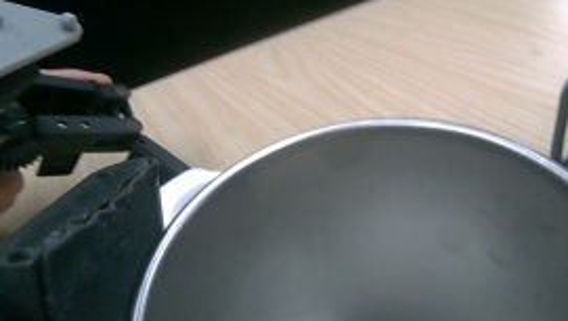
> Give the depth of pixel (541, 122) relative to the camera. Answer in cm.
25.4
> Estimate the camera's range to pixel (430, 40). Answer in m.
0.359
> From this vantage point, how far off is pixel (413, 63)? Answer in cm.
33.6
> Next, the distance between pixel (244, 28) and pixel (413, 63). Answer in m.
0.534
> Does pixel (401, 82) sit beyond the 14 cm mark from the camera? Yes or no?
Yes.
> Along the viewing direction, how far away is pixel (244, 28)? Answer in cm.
81.5
